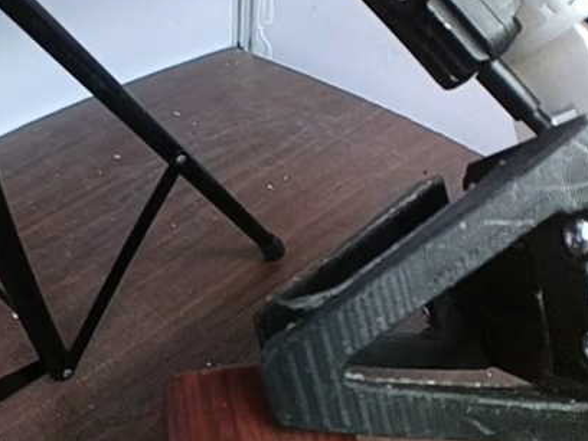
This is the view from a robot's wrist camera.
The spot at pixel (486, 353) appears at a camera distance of 14.7 centimetres.
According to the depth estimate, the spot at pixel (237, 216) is 33.5 centimetres from the camera.
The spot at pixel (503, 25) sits 10.8 centimetres from the camera.
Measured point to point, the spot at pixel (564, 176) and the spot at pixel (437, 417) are 4.9 centimetres apart.
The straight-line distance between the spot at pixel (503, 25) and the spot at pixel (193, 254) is 33.1 centimetres.
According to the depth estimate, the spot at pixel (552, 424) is 7.7 centimetres from the camera.
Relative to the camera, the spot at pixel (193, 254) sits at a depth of 40.0 centimetres.
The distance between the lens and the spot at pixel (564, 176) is 7.6 centimetres.
